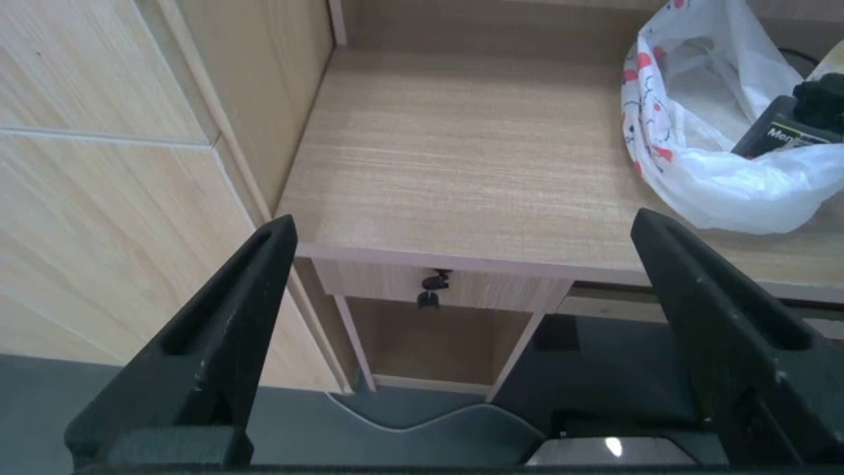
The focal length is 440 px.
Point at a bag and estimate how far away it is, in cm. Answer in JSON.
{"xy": [707, 70], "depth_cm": 56.5}
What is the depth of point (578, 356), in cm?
107.3
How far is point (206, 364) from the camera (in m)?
0.078
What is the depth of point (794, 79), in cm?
49.9
